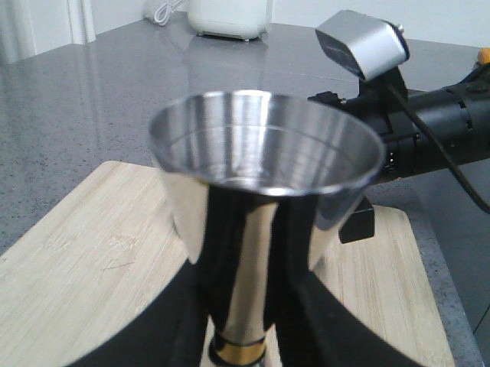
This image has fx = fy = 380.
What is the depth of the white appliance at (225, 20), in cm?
93.8
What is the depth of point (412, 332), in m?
0.22
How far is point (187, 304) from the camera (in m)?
0.08
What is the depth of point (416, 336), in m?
0.22
